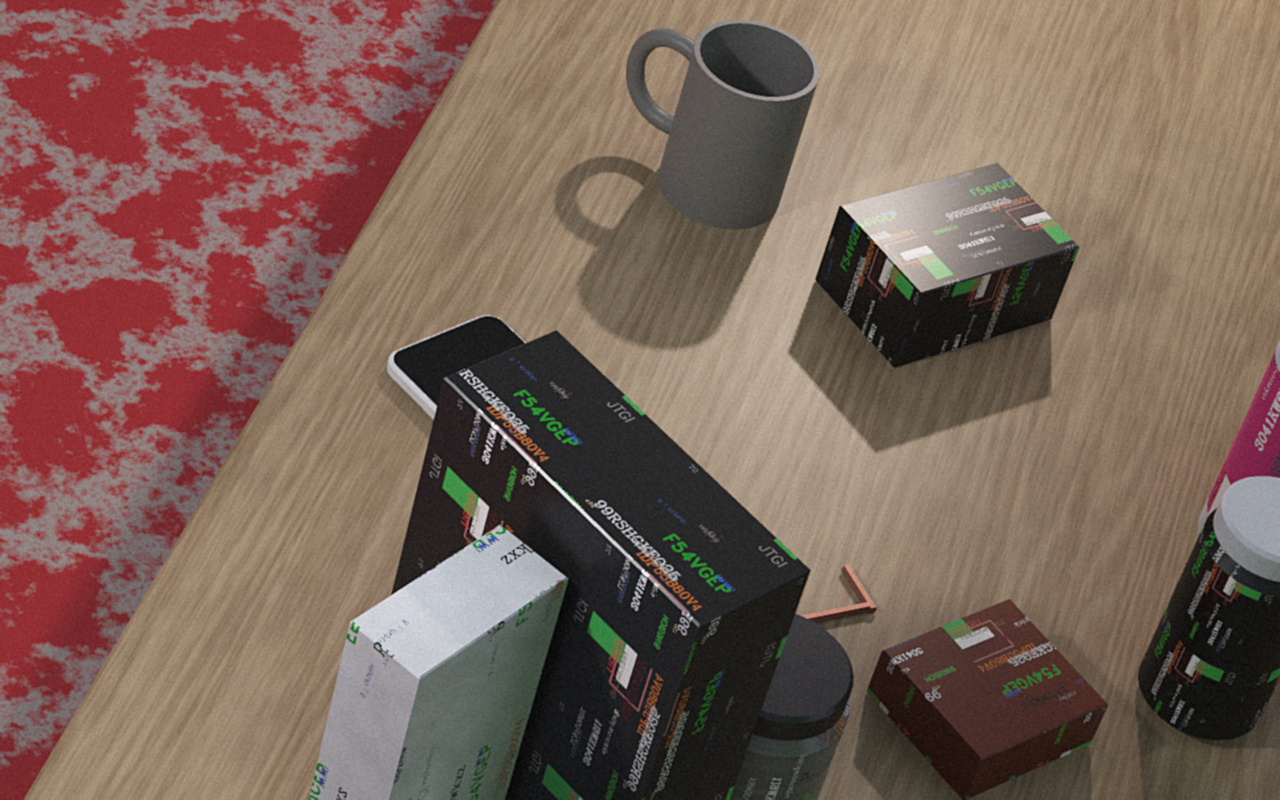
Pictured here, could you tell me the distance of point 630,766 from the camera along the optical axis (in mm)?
1419

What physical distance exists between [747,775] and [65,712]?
1083 mm

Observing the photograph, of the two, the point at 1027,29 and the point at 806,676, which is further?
the point at 1027,29

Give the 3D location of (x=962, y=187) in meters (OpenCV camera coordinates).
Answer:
(0.167, -0.110, 1.841)

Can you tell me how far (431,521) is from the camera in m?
1.467

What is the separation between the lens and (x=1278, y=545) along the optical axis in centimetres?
158.0

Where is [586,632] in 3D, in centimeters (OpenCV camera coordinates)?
(-2.1, 9.2, 141.1)

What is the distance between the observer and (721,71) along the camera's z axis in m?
1.864

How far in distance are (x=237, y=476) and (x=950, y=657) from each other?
34.0 cm

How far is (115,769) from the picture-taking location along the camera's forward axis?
1504 mm

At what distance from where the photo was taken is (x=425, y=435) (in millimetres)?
1695

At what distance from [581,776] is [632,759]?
0.039 metres

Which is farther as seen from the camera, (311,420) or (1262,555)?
(311,420)

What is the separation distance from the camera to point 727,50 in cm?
185.5

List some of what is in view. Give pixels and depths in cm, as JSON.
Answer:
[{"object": "mug", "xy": [729, 118], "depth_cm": 181.0}]

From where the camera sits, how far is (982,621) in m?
1.641

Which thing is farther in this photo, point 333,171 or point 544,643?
point 333,171

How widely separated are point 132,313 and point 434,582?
1.438 metres
